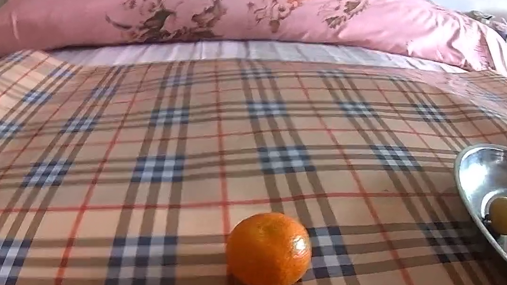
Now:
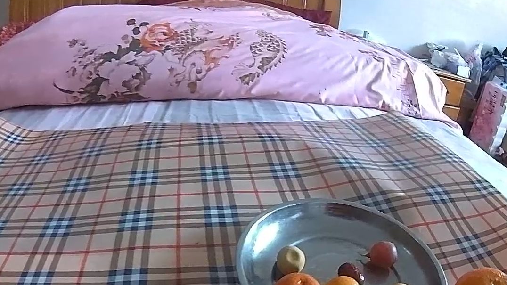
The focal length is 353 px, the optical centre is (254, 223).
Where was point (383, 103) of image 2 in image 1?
[466, 62]
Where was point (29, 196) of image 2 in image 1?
[99, 131]
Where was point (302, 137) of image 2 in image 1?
[428, 82]
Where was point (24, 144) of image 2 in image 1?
[76, 78]
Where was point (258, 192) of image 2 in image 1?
[418, 133]
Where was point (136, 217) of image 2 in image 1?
[284, 155]
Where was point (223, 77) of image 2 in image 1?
[308, 18]
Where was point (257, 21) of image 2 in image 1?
out of view
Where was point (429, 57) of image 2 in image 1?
hidden
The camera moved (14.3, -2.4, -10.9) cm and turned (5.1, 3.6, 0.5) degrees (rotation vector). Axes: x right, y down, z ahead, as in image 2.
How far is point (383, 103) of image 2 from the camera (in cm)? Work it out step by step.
Match in image 1: (466, 62)
Lens distortion: too large to triangulate
Depth by eye ≈ 93.4 cm
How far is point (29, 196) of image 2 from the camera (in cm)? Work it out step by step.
Match in image 1: (99, 131)
Lens distortion: too large to triangulate
Depth by eye ≈ 42.3 cm
